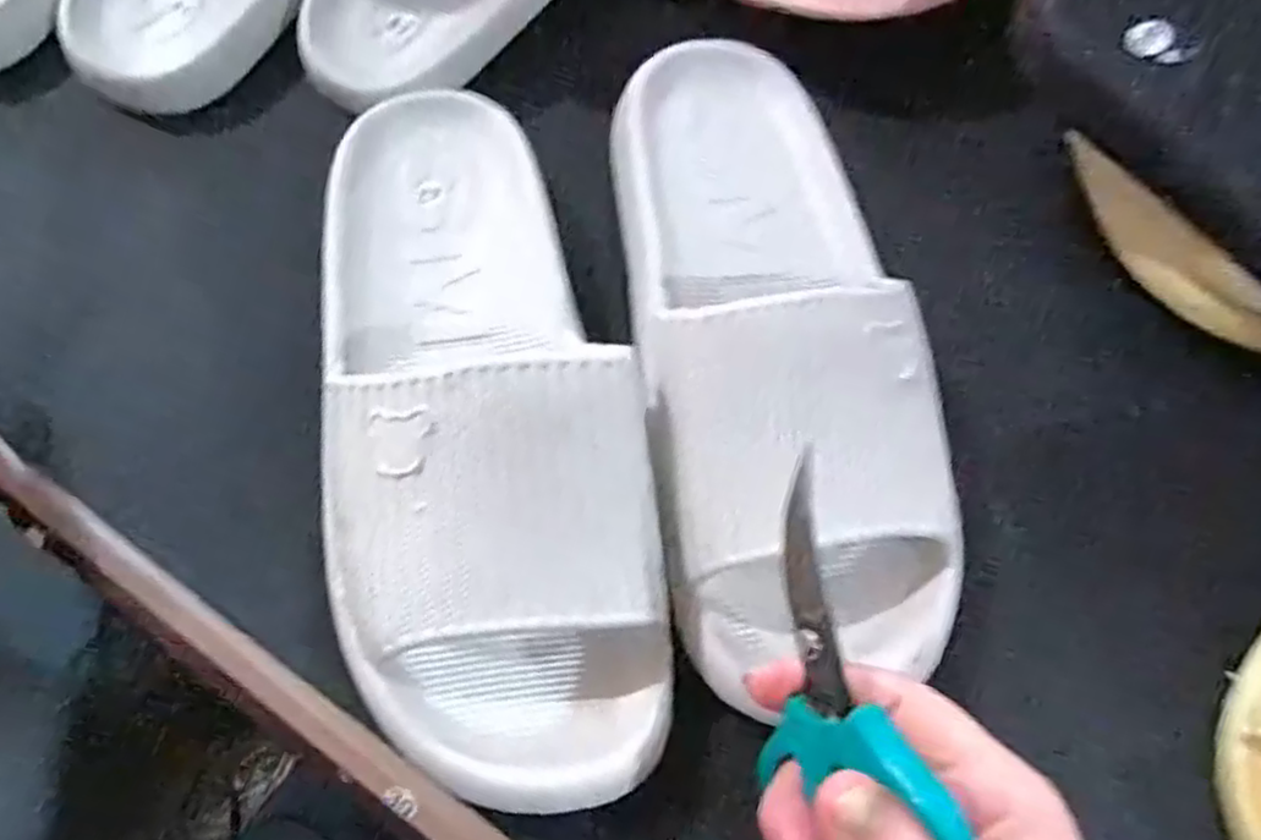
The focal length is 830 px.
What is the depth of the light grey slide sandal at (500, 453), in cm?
29.3
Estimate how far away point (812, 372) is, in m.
0.274
